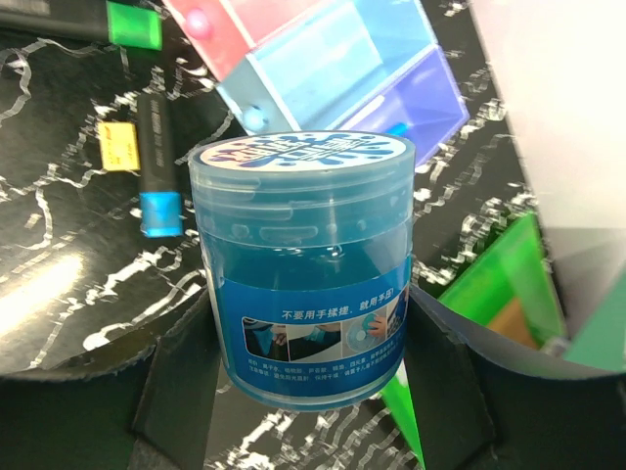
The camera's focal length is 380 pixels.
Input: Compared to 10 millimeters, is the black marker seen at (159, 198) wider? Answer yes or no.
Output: Yes.
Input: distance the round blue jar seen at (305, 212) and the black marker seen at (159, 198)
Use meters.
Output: About 0.231 meters.
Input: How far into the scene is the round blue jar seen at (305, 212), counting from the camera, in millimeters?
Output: About 84 millimeters.
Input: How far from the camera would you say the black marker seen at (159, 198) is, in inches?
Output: About 11.1 inches.
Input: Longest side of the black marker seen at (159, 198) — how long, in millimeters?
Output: About 104 millimeters.
